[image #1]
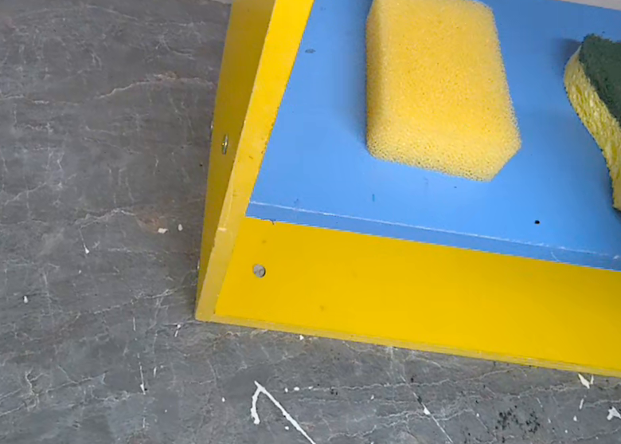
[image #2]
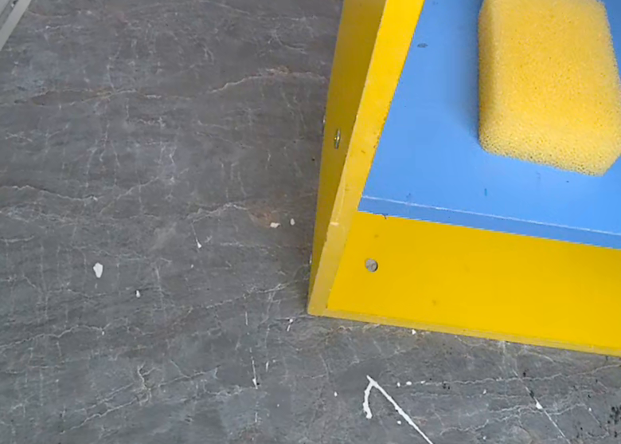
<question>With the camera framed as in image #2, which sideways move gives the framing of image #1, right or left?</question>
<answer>right</answer>
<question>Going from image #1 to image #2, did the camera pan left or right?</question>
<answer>left</answer>
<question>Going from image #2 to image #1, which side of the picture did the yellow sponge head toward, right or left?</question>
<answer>left</answer>
